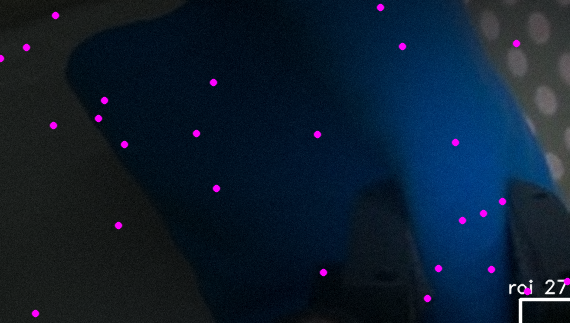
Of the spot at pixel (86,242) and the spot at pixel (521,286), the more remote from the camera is the spot at pixel (86,242).
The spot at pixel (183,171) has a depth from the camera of 13.6 centimeters.
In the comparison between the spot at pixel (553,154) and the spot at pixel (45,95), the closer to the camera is the spot at pixel (553,154).
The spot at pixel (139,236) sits 19.3 centimeters from the camera.
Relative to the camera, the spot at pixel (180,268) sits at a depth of 18.9 centimeters.
